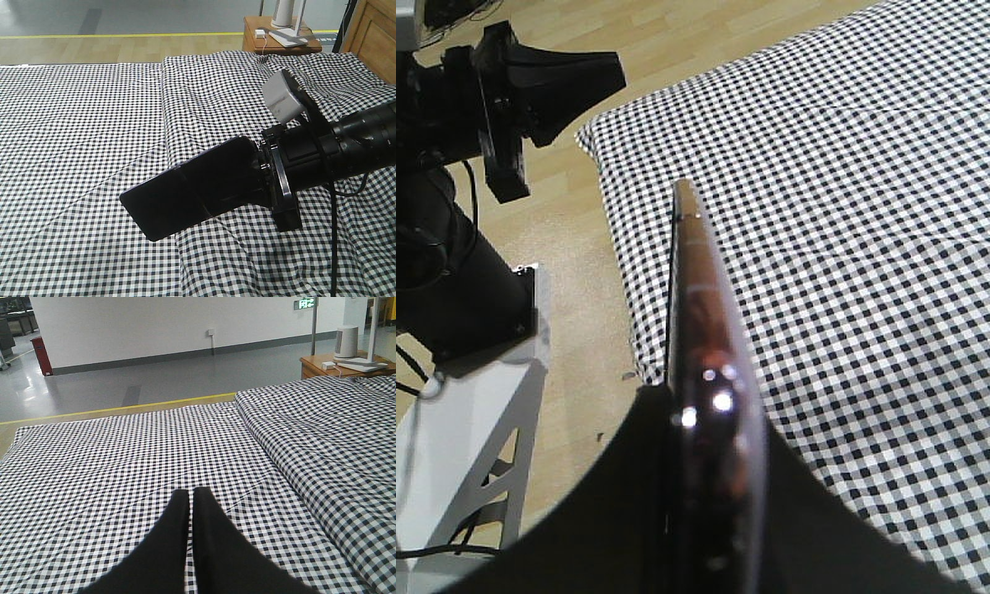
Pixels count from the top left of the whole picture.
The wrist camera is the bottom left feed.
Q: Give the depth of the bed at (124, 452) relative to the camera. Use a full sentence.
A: The camera sees the bed at (124, 452) at a depth of 115.0 cm.
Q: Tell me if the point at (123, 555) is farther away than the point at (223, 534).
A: yes
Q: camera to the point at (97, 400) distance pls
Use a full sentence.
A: The point at (97, 400) sits 340.4 cm from the camera.
